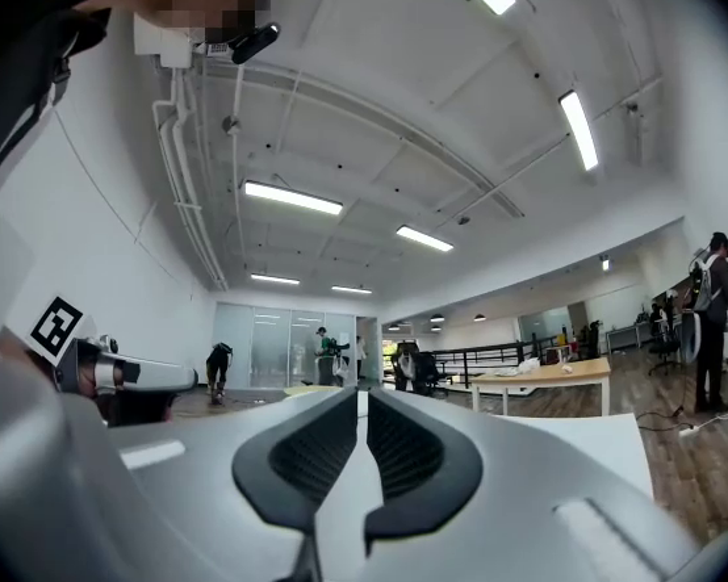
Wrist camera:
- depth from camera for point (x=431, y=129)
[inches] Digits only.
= 70.1
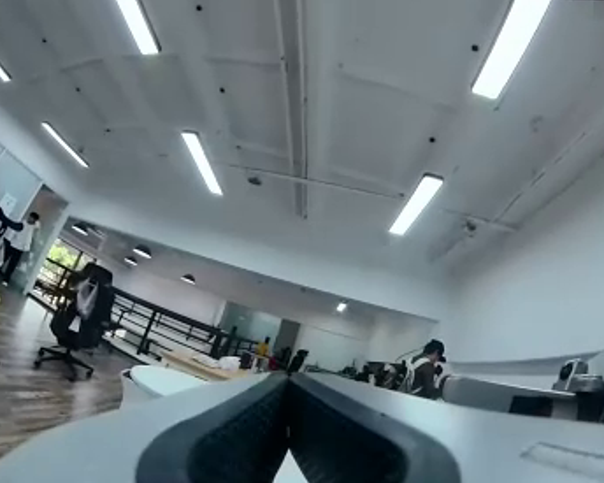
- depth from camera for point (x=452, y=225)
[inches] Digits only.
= 133.4
